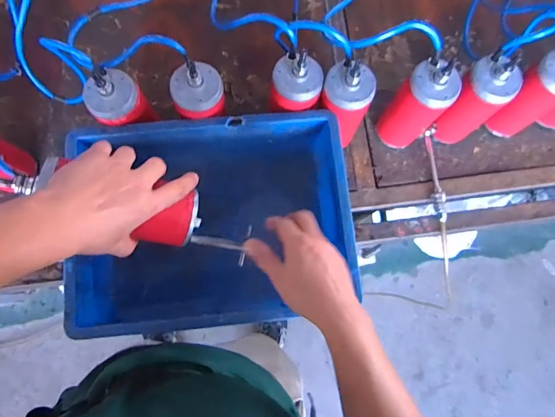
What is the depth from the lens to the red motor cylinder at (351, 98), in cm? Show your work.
Opposite edges: (375, 76), (341, 143)
Actual span across the view: about 12.2 cm
Span in pixels = sqrt((375 - 341)^2 + (143 - 76)^2) = 75 px
Focal length: about 380 px
Depth = focal length * actual span / span in pixels = 380 * 12.2 / 75 = 61.8 cm
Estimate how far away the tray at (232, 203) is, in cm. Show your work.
Opposite edges: (63, 269), (359, 269)
Actual span across the view: about 47.9 cm
Span in pixels = 359 - 63 = 296 px
Depth = focal length * actual span / span in pixels = 380 * 47.9 / 296 = 61.5 cm
